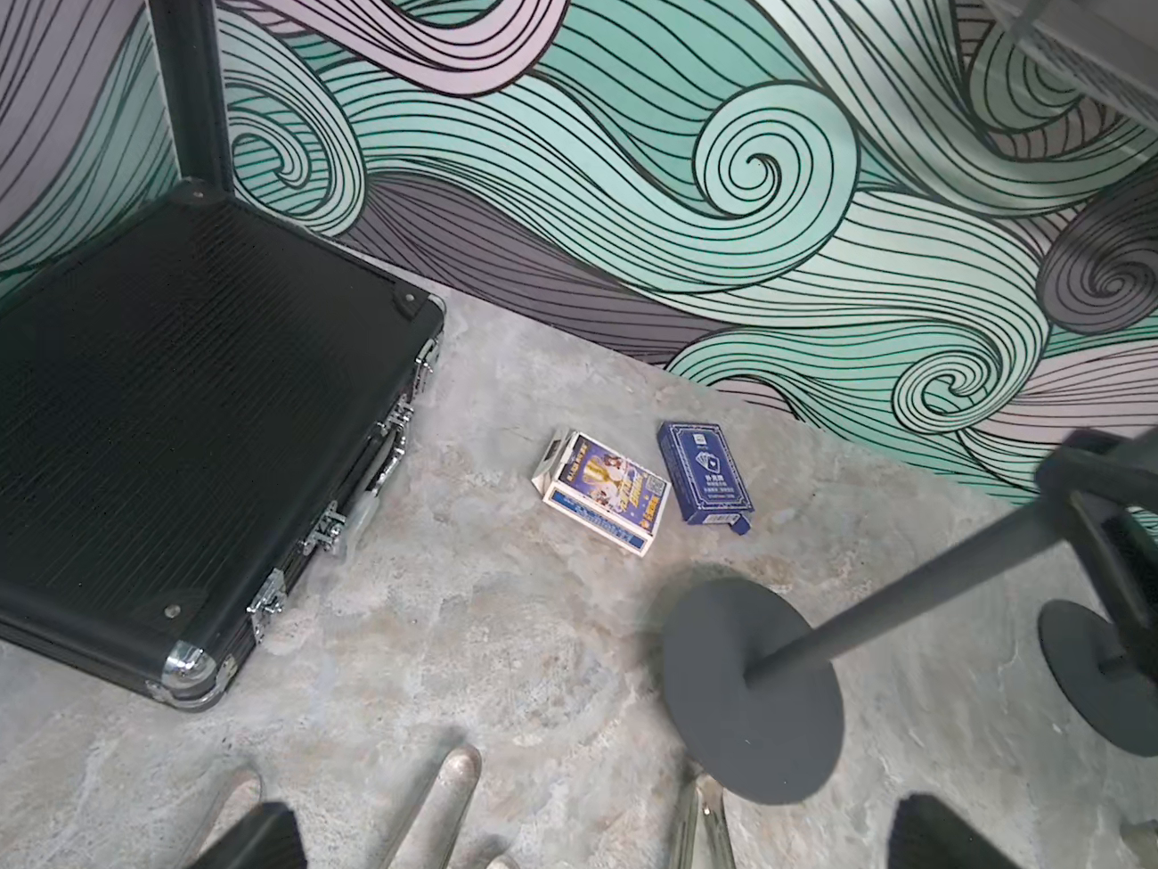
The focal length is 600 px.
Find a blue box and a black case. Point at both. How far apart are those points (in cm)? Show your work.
Blue box: pixel (709, 490), depth ~ 51.1 cm
Black case: pixel (92, 482), depth ~ 31.4 cm
Gap across the image ~ 36.1 cm
Depth gap = 51.1 - 31.4 = 19.7 cm
Straight-line distance = sqrt(gap across the image**2 + depth gap**2) = sqrt(36.1**2 + 19.7**2) = 41.1 cm
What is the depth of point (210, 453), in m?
0.34
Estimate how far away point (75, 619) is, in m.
0.28
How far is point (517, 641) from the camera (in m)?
0.40
